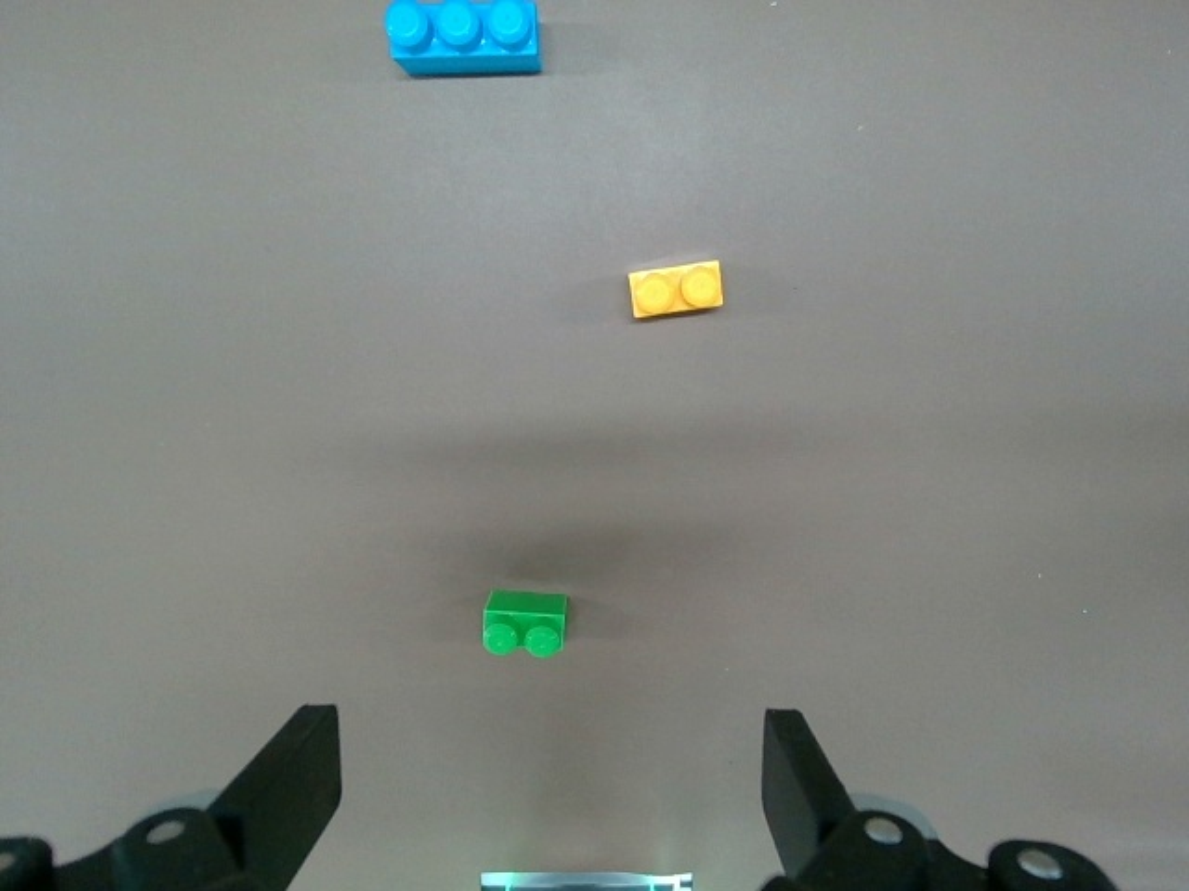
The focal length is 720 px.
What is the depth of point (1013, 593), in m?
0.591
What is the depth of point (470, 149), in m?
0.506
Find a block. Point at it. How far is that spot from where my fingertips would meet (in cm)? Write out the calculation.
Where the fingertips would meet: pixel (555, 725), depth ≈ 16.4 cm
Block: pixel (456, 36), depth ≈ 44.9 cm
Ahead = object depth - fingertip depth = 44.9 - 16.4 = 28.5 cm
Right of the fingertips ≈ -8.0 cm
Down from the fingertips ≈ -32.5 cm
Distance = √(ahead² + right² + down²) = √(28.5² + (-8.0)² + (-32.5)²) = 44.0 cm
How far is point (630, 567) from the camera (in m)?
0.586
